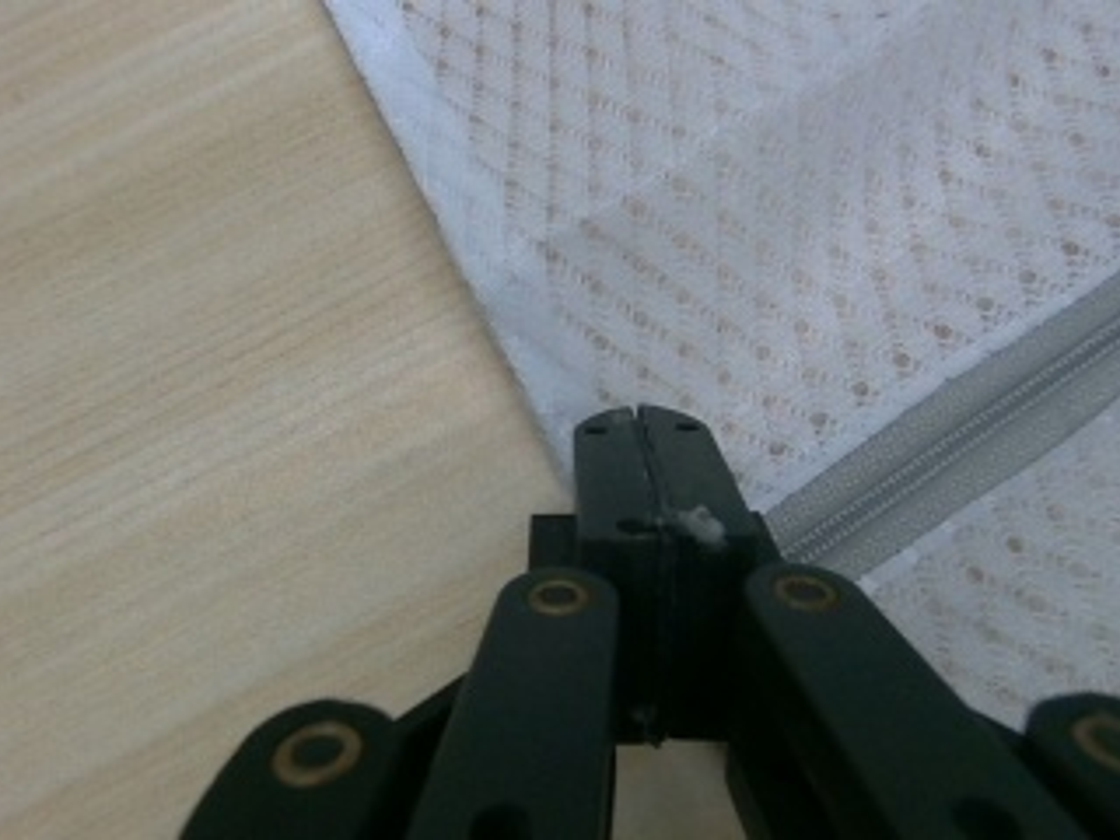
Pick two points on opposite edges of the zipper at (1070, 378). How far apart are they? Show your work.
Real span: about 1.6 cm
Edge pixels: (1035, 326), (1095, 416)
Span in pixels = sqrt((1095 - 1035)^2 + (416 - 326)^2) = 108 px
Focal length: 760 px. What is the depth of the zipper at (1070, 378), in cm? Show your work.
Distance from the camera = focal length * real span / span in pixels = 760 * 1.6 / 108 = 11.3 cm
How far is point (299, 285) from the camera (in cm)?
11.9
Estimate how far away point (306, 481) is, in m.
0.113
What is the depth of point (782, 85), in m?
0.125
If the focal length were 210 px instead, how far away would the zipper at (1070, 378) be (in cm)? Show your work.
Distance from the camera = focal length * real span / span in pixels = 210 * 1.6 / 108 = 3.1 cm
